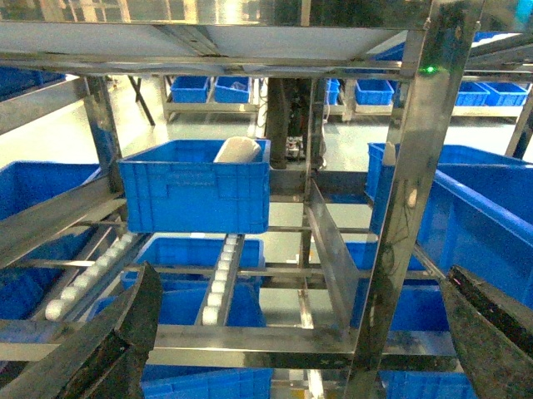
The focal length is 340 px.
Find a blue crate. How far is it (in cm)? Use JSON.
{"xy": [196, 187], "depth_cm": 70.6}
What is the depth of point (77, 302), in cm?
52.8
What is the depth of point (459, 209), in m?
0.54
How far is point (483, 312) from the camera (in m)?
0.08
